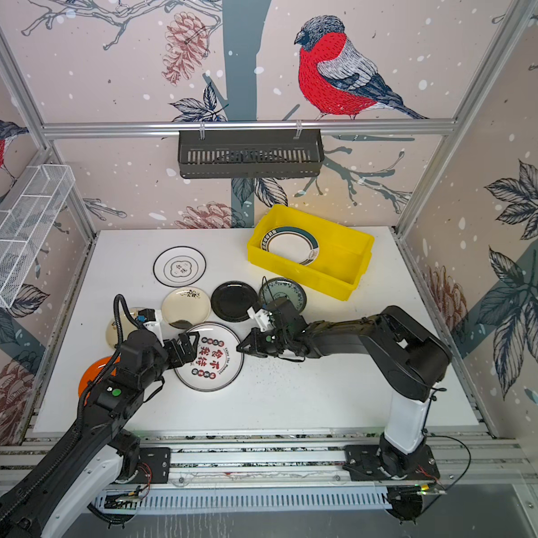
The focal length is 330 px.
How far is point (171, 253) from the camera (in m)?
1.16
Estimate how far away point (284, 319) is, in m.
0.77
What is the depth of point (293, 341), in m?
0.76
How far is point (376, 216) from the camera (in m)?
1.24
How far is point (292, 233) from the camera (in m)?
1.21
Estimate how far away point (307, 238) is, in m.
1.18
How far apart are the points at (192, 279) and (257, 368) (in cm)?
36.4
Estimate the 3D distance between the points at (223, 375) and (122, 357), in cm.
34.7
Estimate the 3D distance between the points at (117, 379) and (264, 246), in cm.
68.9
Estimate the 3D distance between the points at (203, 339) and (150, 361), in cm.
31.6
